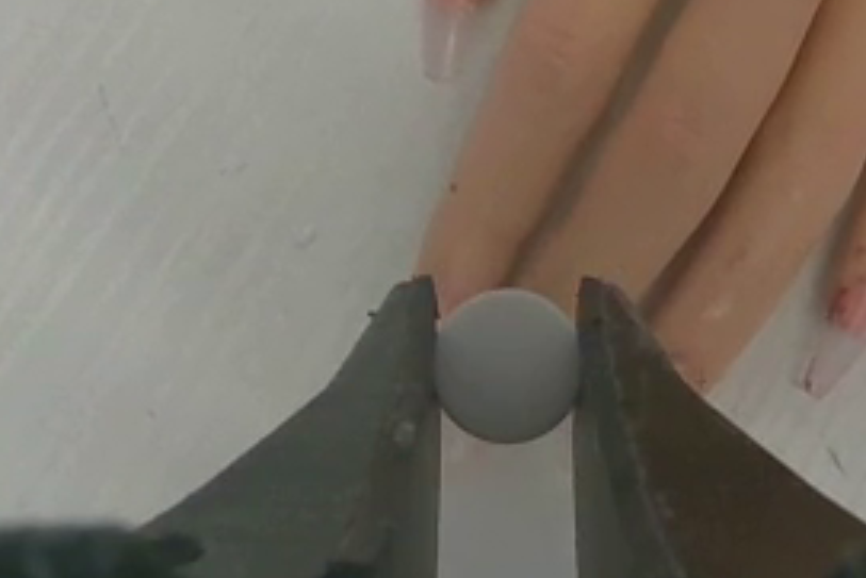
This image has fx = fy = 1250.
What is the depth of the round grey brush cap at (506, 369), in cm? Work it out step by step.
True span ≈ 1.5 cm
Edges: (506, 292), (506, 442)
Span in pixels = 442 - 292 = 150 px
Distance from the camera = focal length × true span / span in pixels = 1250 × 1.5 / 150 = 12.5 cm
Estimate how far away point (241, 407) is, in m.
0.18
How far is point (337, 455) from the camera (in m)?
0.09
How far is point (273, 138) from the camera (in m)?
0.19
